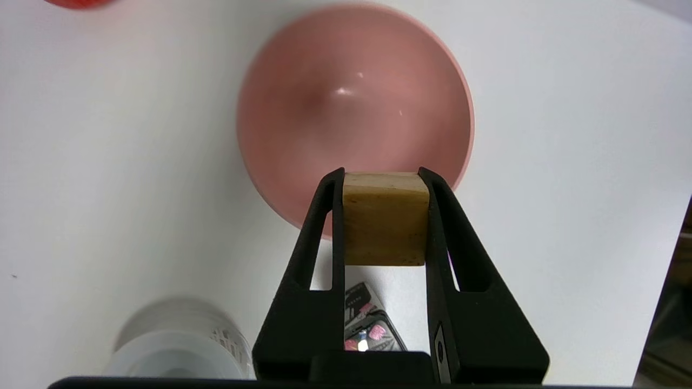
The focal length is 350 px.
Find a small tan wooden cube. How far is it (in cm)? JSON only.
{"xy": [385, 196], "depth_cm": 10.2}
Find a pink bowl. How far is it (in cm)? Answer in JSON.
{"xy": [354, 103], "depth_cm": 28.4}
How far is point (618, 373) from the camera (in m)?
0.329
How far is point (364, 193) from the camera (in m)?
0.102
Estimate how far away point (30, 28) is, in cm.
26.5
